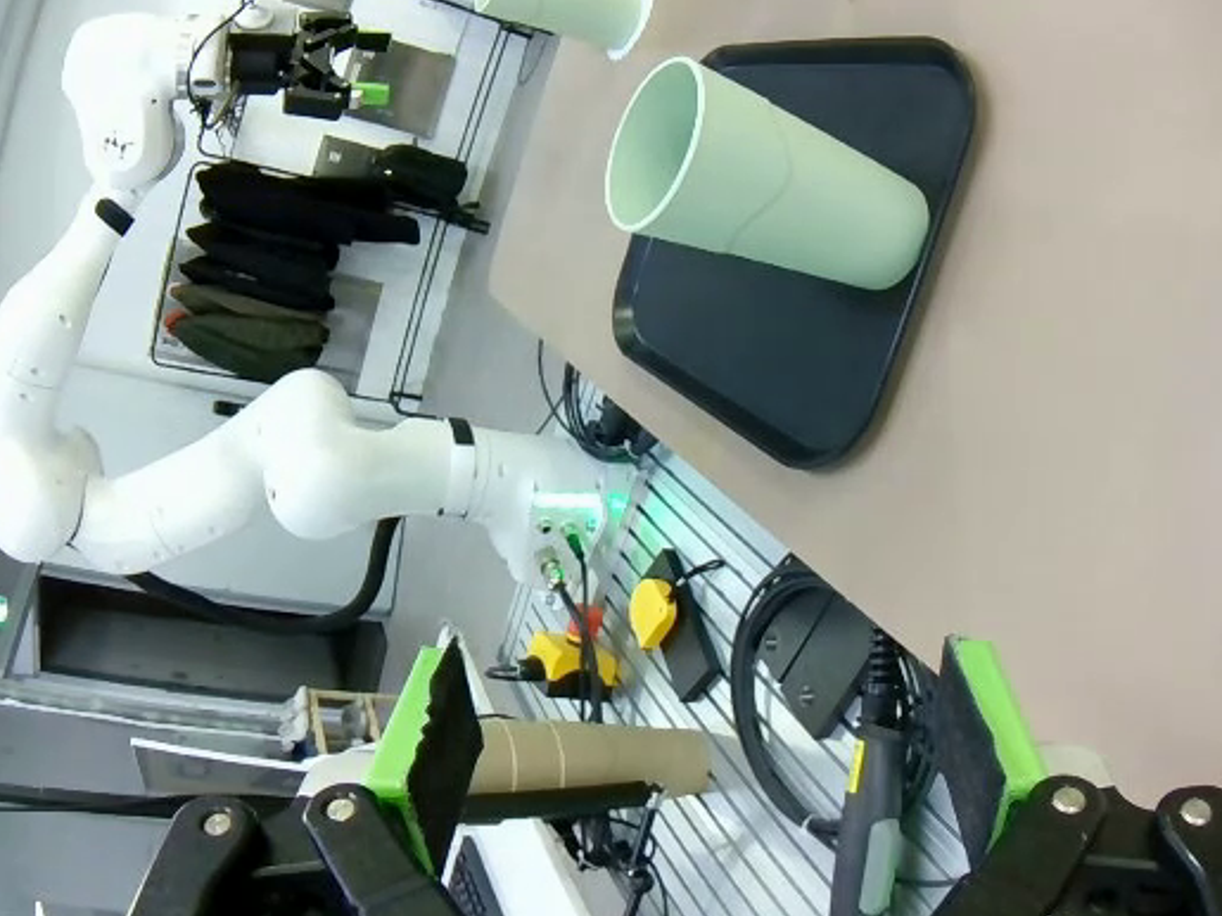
Grasp planning: width of the tray cup at x=762, y=183 in cm?

7.0 centimeters.

